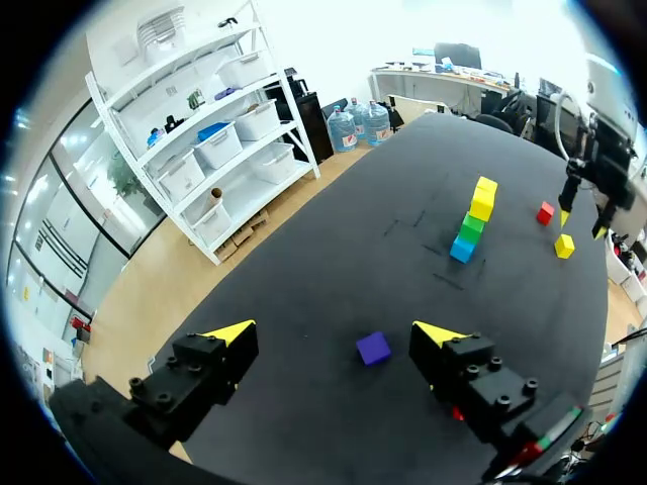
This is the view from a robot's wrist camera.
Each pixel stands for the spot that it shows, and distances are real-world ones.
Please determine how far apart the spot at (206, 264) and the spot at (164, 223) are. About 1530 millimeters
Given the spot at (233, 133) and the spot at (206, 264), return the one closer to the camera. The spot at (233, 133)
Distance of the spot at (164, 223) from the lens? About 2222 millimeters
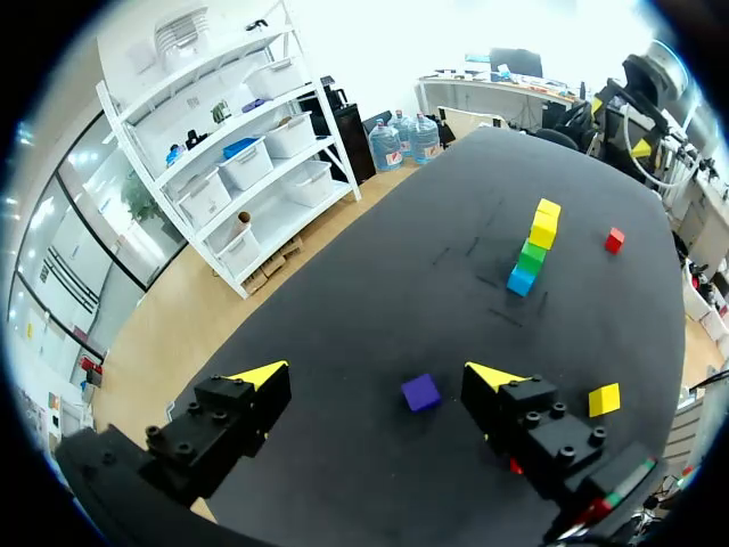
Please determine how far apart the spot at (444, 434) and the spot at (320, 272) are. About 295 millimeters
Given the spot at (316, 138) and the spot at (444, 434), return the one closer to the camera. The spot at (444, 434)
Distance of the spot at (334, 176) from the lens? About 1876 millimeters
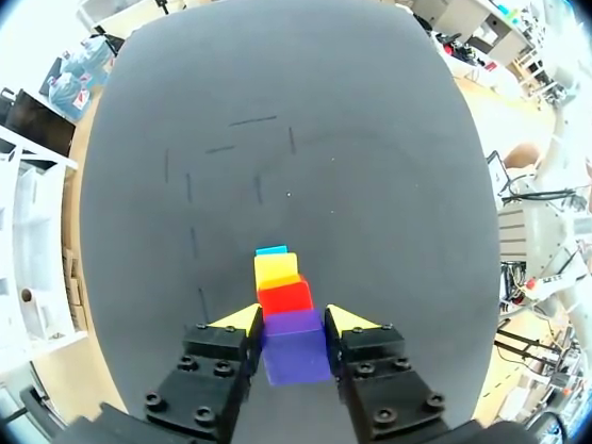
Please determine how far apart the spot at (300, 142) and the spot at (257, 194) are. About 83 millimeters
Given the spot at (126, 307) and the spot at (193, 56), return the one closer to the camera. The spot at (126, 307)
Distance of the spot at (257, 194) from the lens? About 250 millimeters
